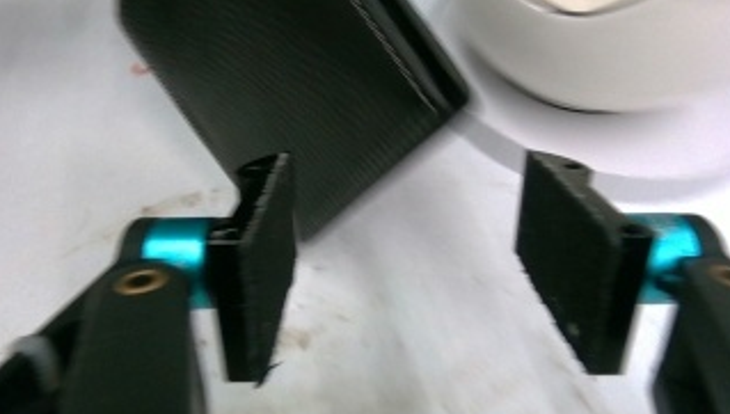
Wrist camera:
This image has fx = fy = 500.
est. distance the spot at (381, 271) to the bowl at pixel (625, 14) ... 4.5 inches.
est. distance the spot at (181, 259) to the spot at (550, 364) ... 5.0 inches.
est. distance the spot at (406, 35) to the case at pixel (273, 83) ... 2.1 inches.
